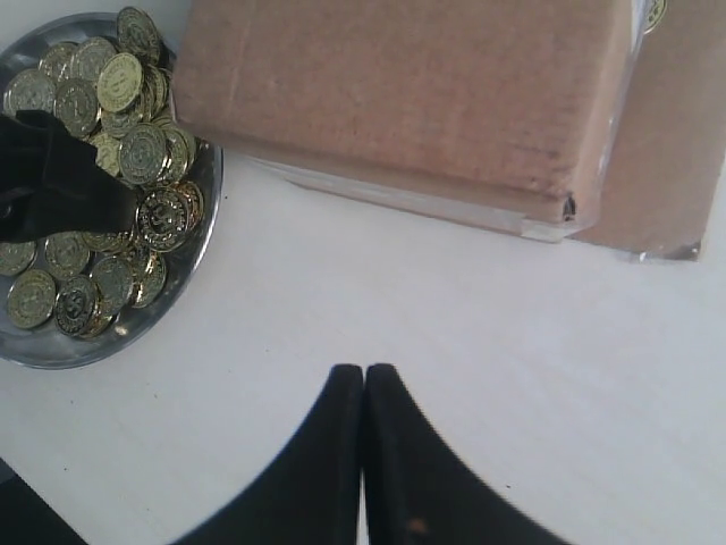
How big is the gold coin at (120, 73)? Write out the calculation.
Physical span: about 3.3 cm
Edges: (120, 53), (120, 111)
Span in the image = 111 - 53 = 58 px
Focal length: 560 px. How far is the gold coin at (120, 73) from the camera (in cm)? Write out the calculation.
Depth = focal length * physical span / span in the image = 560 * 3.3 / 58 = 31.9 cm
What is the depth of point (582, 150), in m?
0.144
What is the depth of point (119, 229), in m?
0.281
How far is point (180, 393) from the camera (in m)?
0.291
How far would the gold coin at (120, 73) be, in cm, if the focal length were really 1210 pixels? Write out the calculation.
Depth = focal length * physical span / span in the image = 1210 * 3.3 / 58 = 68.8 cm
